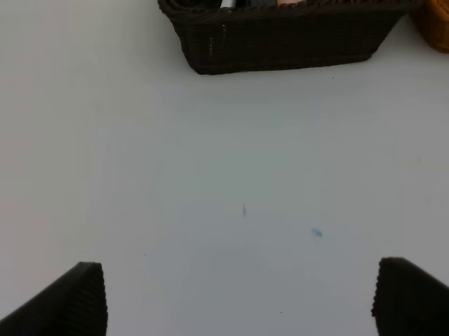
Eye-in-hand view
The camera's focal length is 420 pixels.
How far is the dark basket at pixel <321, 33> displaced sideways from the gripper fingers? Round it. 11 centimeters right.
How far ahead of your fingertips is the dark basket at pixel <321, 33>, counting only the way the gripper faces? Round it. Around 41 centimeters.
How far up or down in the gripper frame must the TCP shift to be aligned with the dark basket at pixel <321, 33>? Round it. 3 centimeters up.
